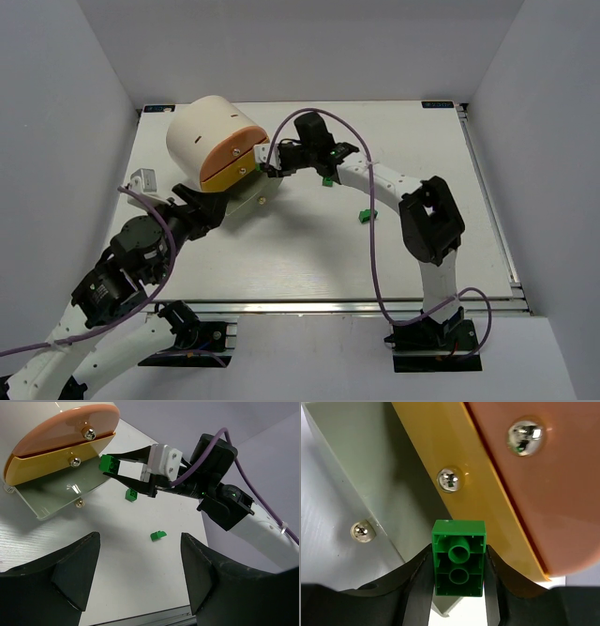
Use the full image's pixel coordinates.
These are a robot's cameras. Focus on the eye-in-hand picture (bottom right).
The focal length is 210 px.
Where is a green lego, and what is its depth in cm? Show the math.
Pixel: (459, 564)
Endpoints: (459, 520), (459, 596)
Span in the image = 596 - 520 = 76 px
Real span: about 5.0 cm
Depth = focal length * real span / span in the image = 210 * 5.0 / 76 = 13.8 cm
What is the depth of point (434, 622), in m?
0.29
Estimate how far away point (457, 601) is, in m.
0.21
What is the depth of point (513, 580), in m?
0.08
